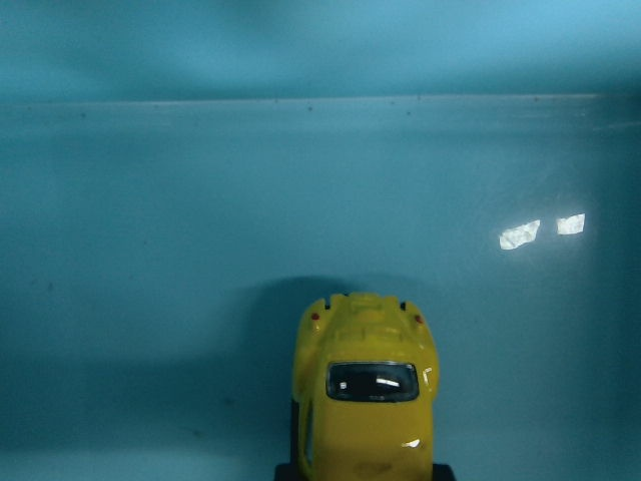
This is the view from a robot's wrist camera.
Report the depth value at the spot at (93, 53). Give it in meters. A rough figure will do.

0.13 meters

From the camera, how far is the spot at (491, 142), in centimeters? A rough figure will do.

17 centimeters

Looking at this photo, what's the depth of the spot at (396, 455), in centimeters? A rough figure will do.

12 centimeters

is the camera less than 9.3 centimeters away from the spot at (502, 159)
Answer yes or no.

no

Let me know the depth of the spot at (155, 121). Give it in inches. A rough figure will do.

7 inches

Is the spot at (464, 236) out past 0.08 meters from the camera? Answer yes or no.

yes

